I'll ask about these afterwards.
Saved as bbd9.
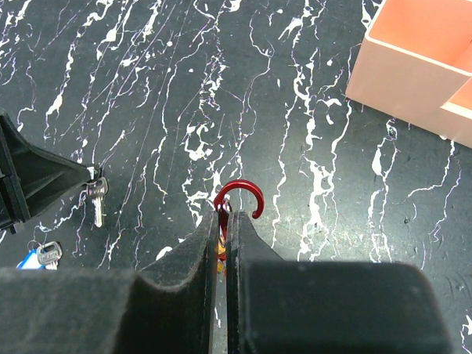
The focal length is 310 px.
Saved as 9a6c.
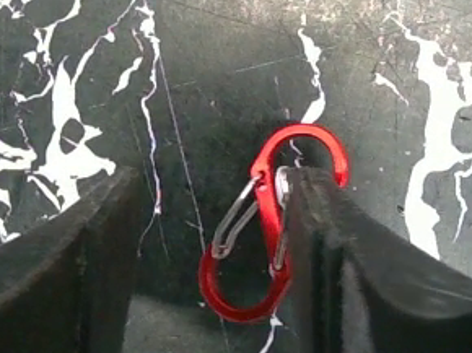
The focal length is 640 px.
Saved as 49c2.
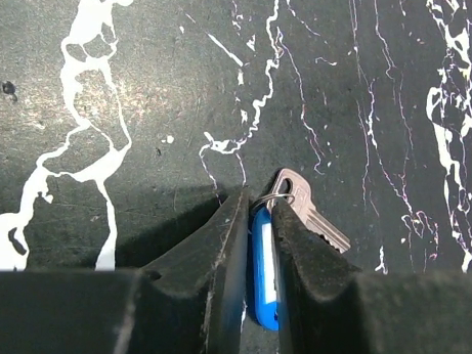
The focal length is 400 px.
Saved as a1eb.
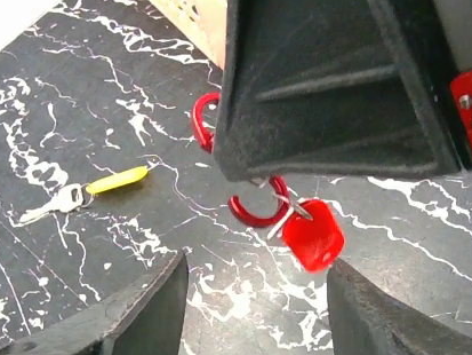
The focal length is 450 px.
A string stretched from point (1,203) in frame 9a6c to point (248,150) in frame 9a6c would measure 3 in.
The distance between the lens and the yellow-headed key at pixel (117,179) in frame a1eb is 14 in.
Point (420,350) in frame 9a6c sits 2 in from the camera.
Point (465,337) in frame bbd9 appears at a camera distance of 10 in.
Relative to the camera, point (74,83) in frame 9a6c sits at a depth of 7 in.
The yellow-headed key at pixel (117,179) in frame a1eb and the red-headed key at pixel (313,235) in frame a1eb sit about 9 in from each other.
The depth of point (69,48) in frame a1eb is 18 in.
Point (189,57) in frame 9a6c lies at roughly 7 in from the camera.
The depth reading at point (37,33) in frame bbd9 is 16 in.
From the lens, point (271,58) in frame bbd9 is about 14 in away.
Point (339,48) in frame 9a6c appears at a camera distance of 7 in.
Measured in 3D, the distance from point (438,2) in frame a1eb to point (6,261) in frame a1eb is 14 in.
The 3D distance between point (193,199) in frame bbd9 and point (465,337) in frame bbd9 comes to 11 in.
